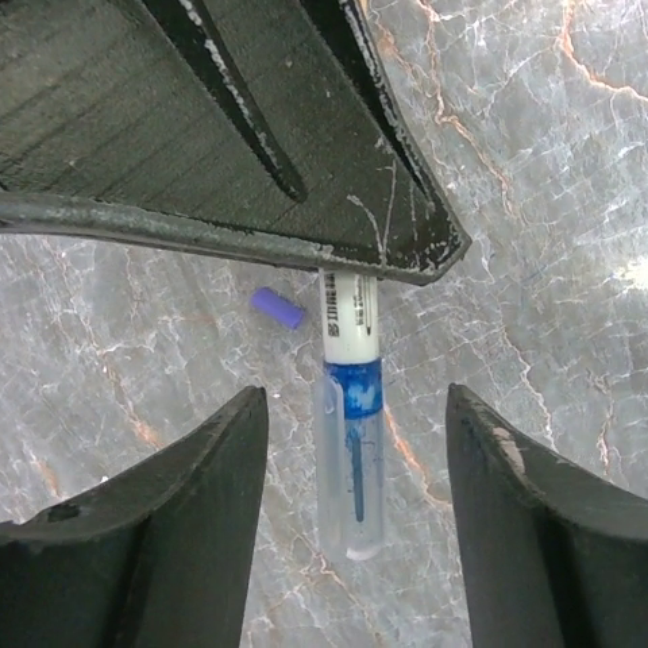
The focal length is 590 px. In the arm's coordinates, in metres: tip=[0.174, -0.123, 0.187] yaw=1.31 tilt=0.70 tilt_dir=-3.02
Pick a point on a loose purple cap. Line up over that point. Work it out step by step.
Loose purple cap: at (280, 309)
Going straight down, the gripper lands at: (457, 282)
Error right in the image ≈ -0.101 m
Error up in the image ≈ -0.019 m
Image right, in the arm's axes = (cos(yaw), sin(yaw)) = (cos(1.31), sin(1.31)) = (0.258, 0.966)
Image up, in the arm's axes = (-sin(yaw), cos(yaw)) = (-0.966, 0.258)
Move = error right × image right + error up × image up = -0.101 × (0.258, 0.966) + (-0.019) × (-0.966, 0.258) = (-0.008, -0.102) m
Target = tip + move = (0.174, -0.123) + (-0.008, -0.102) = (0.166, -0.225) m
Length of the move = √((-0.008)² + (-0.102)²) = 0.102 m
Lined up already (within 0.02 m)? 0.102 ≥ 0.02, so no
